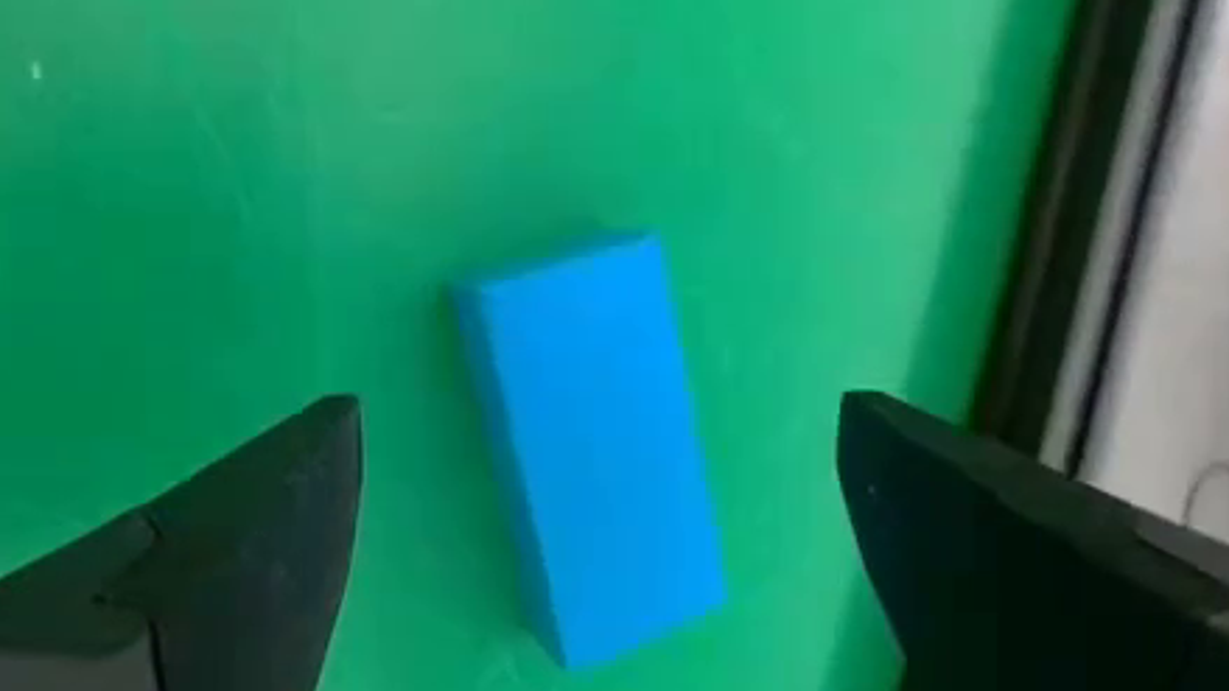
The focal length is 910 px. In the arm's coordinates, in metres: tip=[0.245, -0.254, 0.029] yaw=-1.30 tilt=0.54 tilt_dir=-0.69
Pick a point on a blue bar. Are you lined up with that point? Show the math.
Blue bar: at (594, 446)
Going straight down, the gripper lands at: (534, 402)
Error right in the image ~ 0.010 m
Error up in the image ~ -0.007 m
Image right, in the arm's axes = (cos(yaw), sin(yaw)) = (cos(-1.30), sin(-1.30)) = (0.267, -0.964)
Image up, in the arm's axes = (-sin(yaw), cos(yaw)) = (0.964, 0.267)
Move = error right * image right + error up * image up = 0.010 * (0.267, -0.964) + (-0.007) * (0.964, 0.267) = (-0.004, -0.012) m
Target = tip + move = (0.245, -0.254) + (-0.004, -0.012) = (0.241, -0.266) m
Distance to move = sqrt((-0.004)**2 + (-0.012)**2) = 0.013 m
Lined up (within 0.02 m)? 0.013 < 0.02, so yes
